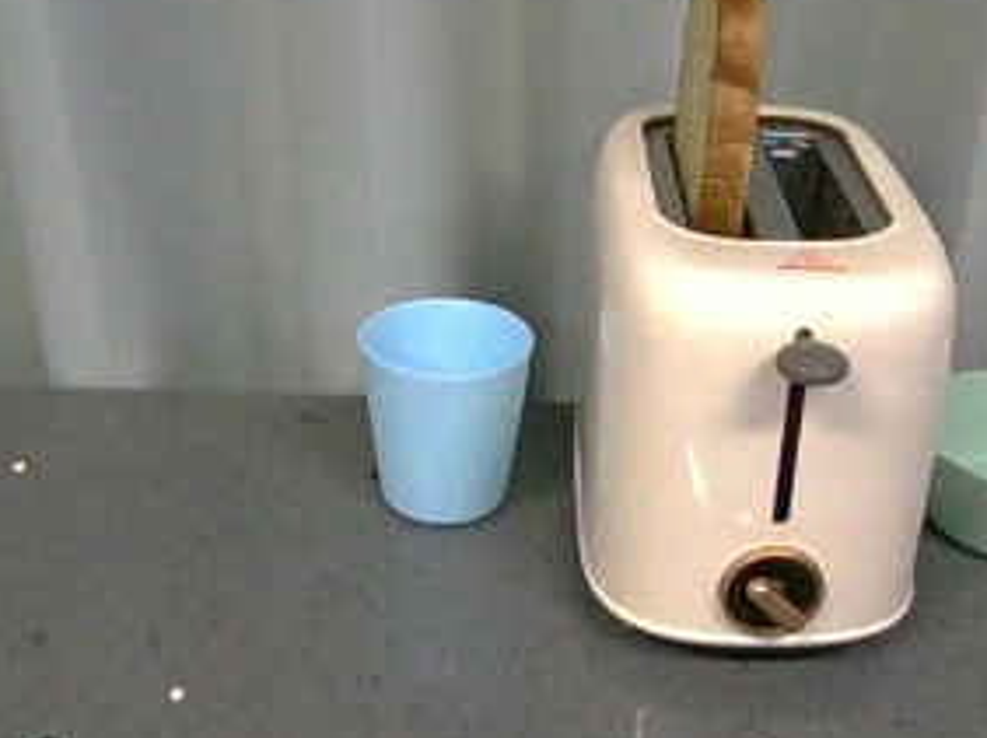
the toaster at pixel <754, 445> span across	13.0 cm.
